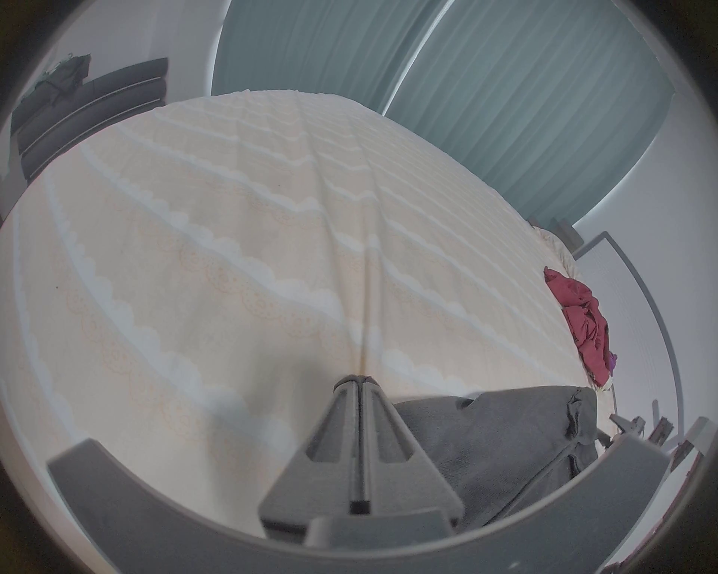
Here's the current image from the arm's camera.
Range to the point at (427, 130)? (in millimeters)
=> 1064 mm.
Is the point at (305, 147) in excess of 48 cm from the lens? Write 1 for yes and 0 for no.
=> 0
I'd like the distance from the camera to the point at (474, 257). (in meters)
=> 0.28 m.
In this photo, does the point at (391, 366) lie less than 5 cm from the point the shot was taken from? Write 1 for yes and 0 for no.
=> 0
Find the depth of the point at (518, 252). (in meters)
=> 0.45 m.
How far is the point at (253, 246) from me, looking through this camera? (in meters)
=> 0.13 m.
